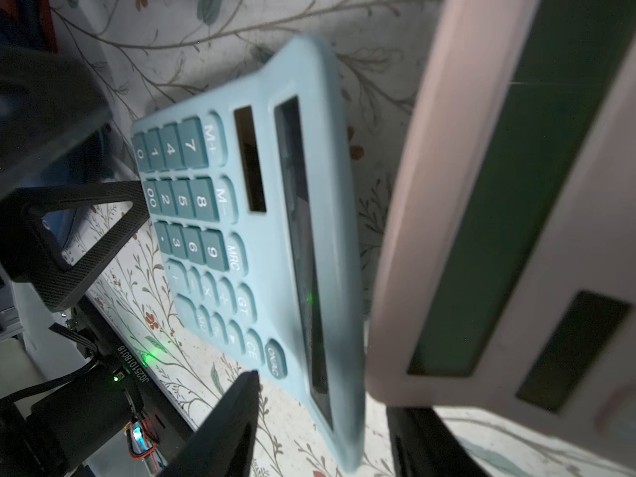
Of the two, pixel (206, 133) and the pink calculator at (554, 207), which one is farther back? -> Pixel (206, 133) is further away.
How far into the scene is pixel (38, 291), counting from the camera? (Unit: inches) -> Pixel (38, 291) sits about 5.8 inches away.
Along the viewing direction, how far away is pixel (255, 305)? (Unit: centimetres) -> Estimated at 11.1 centimetres.
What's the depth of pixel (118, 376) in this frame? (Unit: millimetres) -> It's about 259 millimetres away.
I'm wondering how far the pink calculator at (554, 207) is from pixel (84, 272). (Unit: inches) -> I get 8.1 inches.
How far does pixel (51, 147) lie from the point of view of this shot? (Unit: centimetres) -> Roughly 7.7 centimetres.
